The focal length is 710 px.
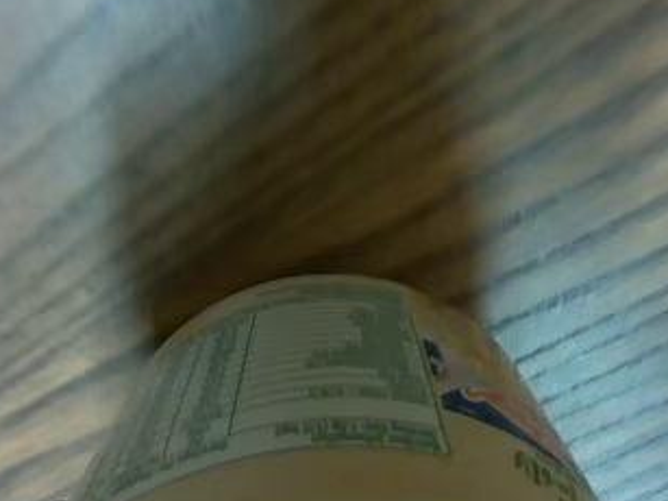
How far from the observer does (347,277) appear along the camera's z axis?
0.383 ft

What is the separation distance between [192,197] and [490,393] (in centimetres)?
5.6

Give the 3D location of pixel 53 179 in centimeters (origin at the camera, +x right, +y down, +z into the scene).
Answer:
(-4.4, -1.1, 11.3)

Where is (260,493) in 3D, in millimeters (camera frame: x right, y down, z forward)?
(-7, 22, 63)

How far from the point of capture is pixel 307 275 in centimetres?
11.9

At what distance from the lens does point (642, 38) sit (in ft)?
0.334

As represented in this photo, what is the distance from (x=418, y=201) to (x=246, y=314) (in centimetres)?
3.3

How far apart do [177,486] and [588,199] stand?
0.079 m

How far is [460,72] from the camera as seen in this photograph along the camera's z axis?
10.5 cm

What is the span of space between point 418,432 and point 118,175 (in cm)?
6.6

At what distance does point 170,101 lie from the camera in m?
0.107

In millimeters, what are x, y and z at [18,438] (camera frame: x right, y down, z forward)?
(-60, 36, 135)

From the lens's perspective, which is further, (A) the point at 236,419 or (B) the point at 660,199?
(B) the point at 660,199

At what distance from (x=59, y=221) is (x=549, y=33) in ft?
0.266

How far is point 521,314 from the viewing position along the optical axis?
122 millimetres

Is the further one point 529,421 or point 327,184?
point 327,184

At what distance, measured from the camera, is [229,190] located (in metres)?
0.113

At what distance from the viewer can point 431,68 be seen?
0.104 metres

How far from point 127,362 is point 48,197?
0.032 meters

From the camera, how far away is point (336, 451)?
0.067 metres
